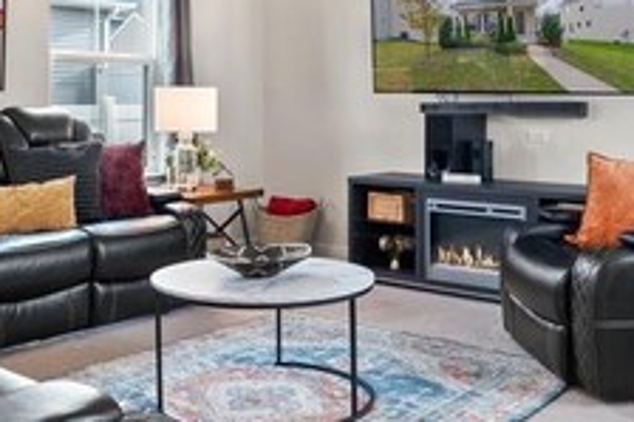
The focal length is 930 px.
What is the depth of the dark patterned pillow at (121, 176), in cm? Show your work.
Opposite edges: (119, 143), (126, 218)
True span: about 38.1 cm
Span in the image = sqrt((126 - 119)^2 + (218 - 143)^2) = 75 px
Depth = focal length * true span / span in the image = 930 * 38.1 / 75 = 472.4 cm
